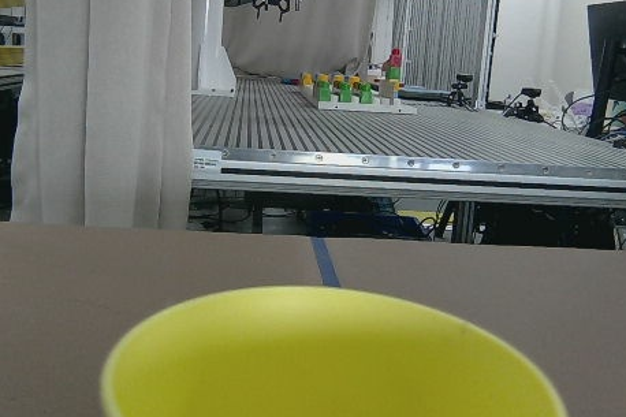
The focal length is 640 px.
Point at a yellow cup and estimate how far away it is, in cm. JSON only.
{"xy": [278, 378], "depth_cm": 14.1}
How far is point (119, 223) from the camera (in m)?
0.977
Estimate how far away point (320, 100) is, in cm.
189.5
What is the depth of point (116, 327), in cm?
31.6
